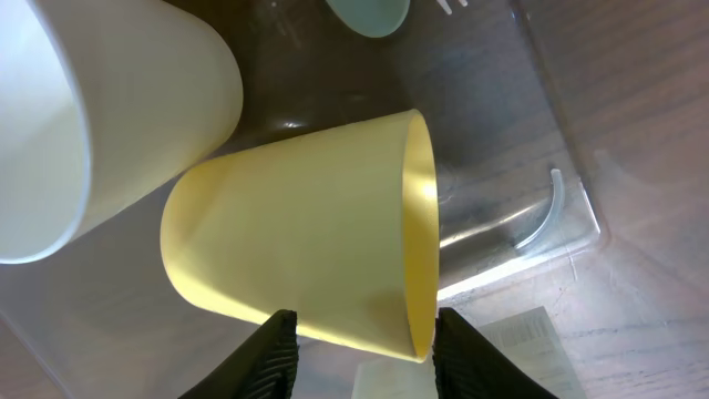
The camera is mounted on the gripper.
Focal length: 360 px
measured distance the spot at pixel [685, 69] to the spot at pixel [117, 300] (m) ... 0.284
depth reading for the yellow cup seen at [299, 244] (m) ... 0.089
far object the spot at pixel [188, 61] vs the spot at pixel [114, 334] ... spot at pixel [114, 334]
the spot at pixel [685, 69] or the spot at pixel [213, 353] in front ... spot at pixel [685, 69]
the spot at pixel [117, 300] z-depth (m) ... 0.206
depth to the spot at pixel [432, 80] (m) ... 0.138
